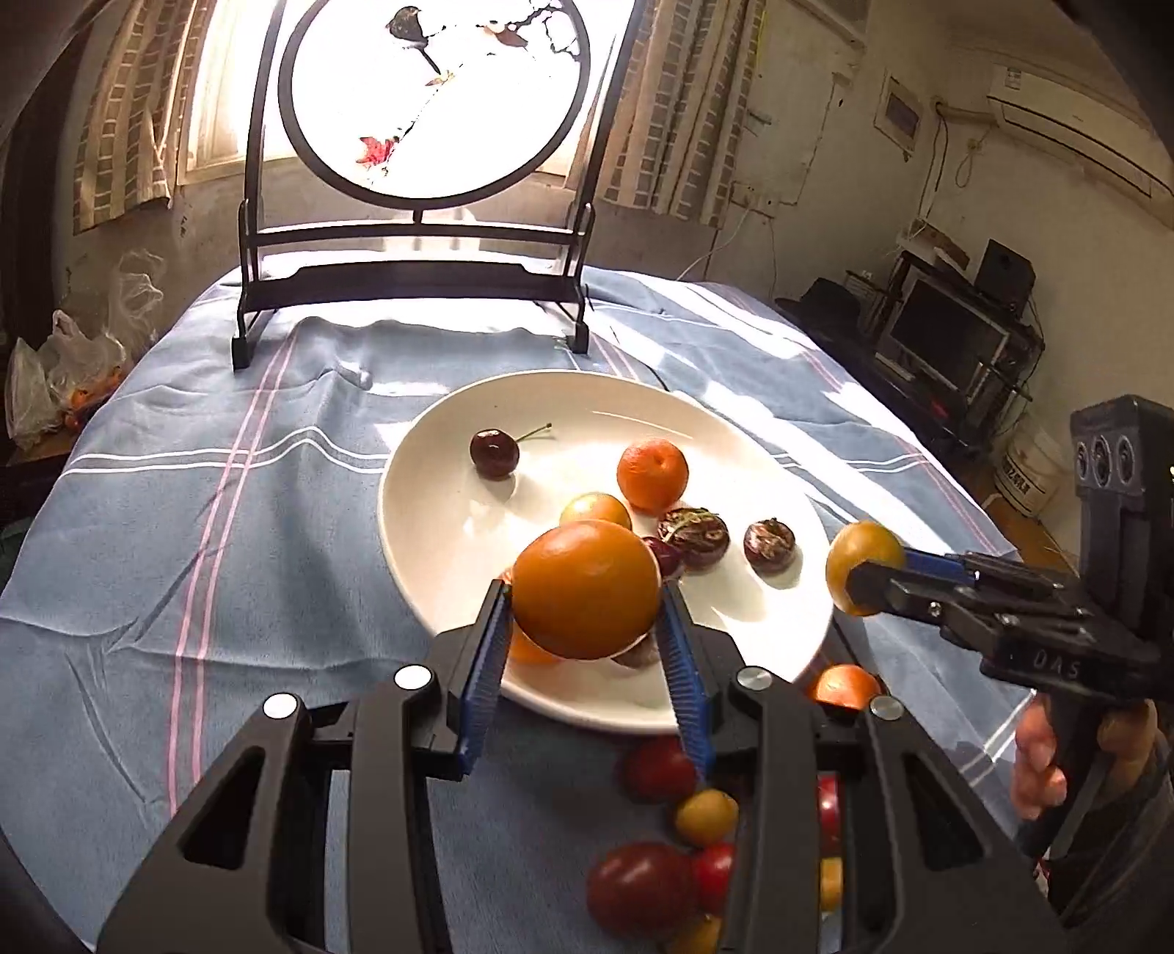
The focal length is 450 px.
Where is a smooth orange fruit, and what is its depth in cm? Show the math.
Position in the image: (588, 577)
Edge pixels: (513, 589), (659, 589)
Apparent span = 659 − 513 = 146 px
True span ≈ 3.6 cm
Distance = focal length × true span / apparent span = 450 × 3.6 / 146 = 11.1 cm
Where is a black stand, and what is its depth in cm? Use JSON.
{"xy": [409, 276], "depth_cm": 39.9}
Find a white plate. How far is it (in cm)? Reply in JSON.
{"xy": [454, 528], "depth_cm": 23.1}
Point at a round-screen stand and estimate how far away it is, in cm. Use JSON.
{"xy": [425, 111], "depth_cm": 28.9}
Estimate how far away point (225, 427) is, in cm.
24.6
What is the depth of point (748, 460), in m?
0.31
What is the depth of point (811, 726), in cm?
6.2
